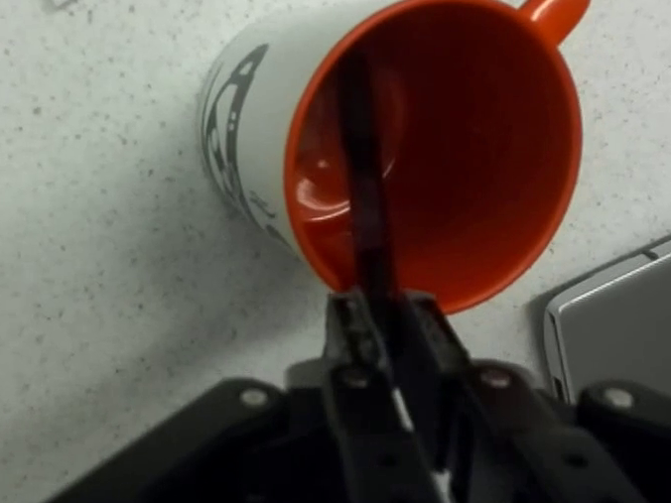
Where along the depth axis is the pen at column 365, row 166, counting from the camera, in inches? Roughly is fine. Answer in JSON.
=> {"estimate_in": 8}
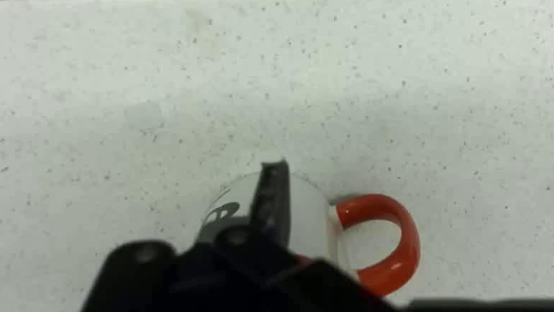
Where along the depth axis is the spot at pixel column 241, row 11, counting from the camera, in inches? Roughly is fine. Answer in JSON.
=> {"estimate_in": 11}
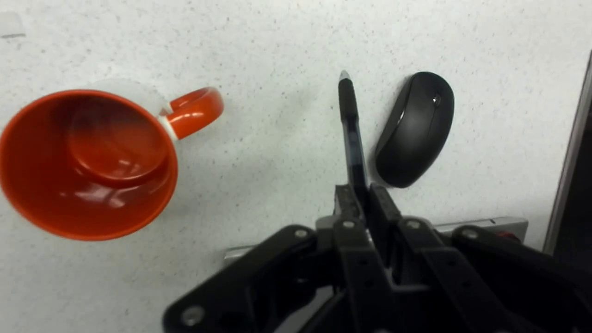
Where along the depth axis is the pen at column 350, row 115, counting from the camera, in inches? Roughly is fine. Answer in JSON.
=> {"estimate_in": 8}
